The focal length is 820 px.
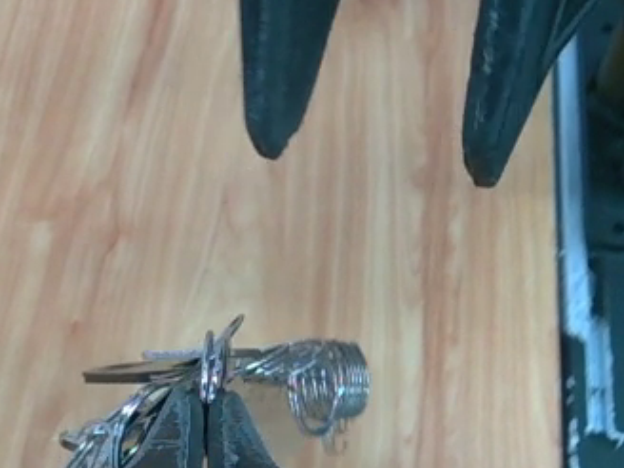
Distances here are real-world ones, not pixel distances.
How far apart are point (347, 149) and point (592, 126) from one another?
5.51 inches

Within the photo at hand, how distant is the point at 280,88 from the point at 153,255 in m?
0.34

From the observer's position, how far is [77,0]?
22.52 inches

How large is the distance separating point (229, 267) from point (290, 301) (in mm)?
41

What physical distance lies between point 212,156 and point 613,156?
0.753 feet

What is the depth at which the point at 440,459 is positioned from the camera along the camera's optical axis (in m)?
0.41

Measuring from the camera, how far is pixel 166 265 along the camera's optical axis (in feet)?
1.53

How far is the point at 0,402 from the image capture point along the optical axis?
1.397ft

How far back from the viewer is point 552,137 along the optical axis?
511 mm

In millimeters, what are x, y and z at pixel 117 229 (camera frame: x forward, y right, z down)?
(480, -116, -3)

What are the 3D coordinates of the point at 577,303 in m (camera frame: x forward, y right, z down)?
(0.455, 0.139, 0.038)

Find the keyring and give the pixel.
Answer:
[320, 375]

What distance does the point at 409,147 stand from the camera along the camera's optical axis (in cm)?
50.7

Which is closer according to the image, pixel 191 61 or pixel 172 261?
pixel 172 261

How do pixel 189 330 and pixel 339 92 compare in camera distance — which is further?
pixel 339 92

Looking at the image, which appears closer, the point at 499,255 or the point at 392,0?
the point at 499,255

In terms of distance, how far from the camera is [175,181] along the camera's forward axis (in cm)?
49.6

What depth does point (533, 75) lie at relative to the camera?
0.14 metres
